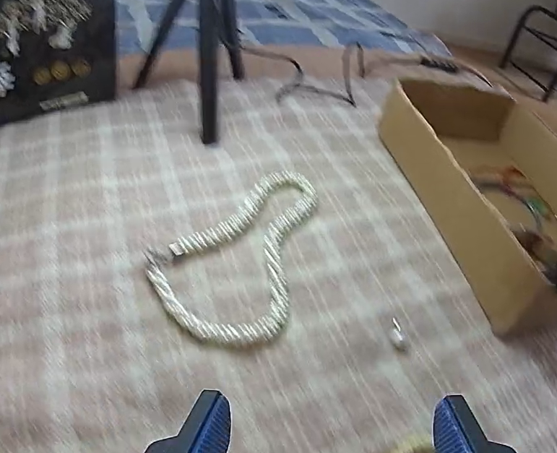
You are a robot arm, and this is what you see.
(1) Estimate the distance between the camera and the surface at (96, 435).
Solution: 191 mm
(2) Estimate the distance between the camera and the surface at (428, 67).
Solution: 621 mm
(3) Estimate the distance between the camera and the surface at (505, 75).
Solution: 1759 mm
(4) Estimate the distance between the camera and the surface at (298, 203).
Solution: 340 mm
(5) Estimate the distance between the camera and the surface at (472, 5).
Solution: 1793 mm
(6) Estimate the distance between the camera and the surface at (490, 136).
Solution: 463 mm
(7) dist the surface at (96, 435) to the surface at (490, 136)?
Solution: 477 mm
